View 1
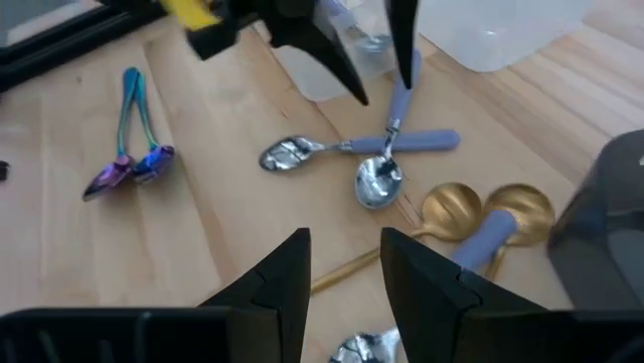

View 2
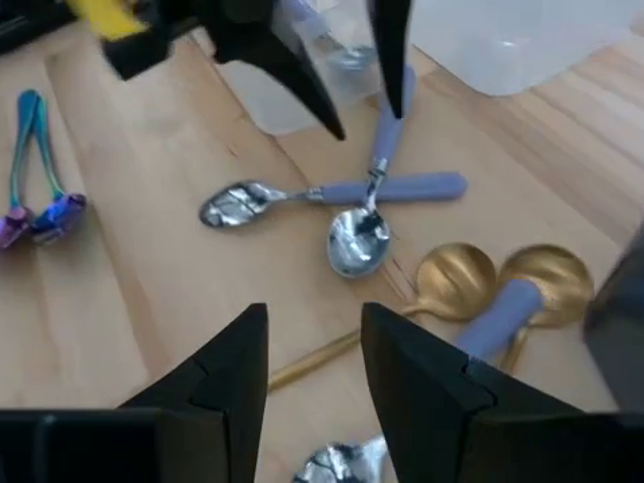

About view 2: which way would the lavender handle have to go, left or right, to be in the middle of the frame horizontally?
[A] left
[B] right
A
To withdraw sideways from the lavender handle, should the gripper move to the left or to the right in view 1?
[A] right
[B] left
B
